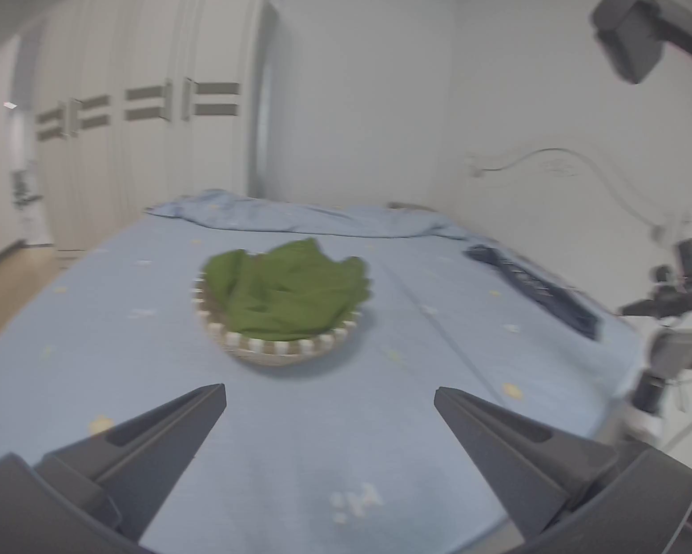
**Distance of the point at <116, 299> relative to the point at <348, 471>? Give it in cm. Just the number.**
54.2

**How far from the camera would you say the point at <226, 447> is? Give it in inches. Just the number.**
8.0

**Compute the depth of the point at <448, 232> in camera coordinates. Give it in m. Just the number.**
1.204

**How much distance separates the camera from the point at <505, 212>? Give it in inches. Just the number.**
49.9

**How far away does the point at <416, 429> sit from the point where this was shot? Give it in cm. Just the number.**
26.6

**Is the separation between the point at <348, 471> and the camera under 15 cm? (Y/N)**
N.

